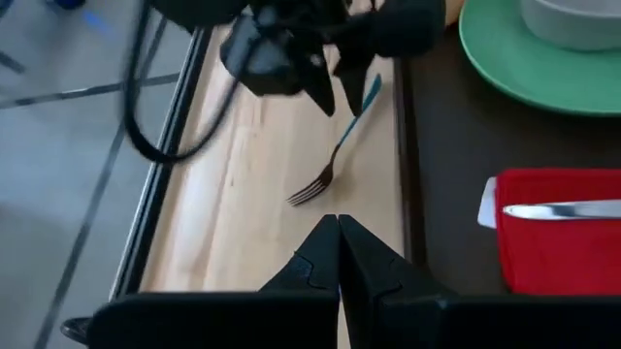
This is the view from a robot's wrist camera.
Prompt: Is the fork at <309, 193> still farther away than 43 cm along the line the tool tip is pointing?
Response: no

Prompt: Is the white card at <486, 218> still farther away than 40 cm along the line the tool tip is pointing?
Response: no

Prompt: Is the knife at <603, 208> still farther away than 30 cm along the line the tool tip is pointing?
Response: no

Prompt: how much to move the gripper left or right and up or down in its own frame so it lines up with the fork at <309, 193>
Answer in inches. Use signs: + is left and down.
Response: (1, 4)

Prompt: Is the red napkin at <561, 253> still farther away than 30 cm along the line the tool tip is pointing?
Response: no

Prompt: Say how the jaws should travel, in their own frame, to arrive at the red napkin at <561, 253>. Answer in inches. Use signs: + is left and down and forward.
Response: (-8, 4, 5)

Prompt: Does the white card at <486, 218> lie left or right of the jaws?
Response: right

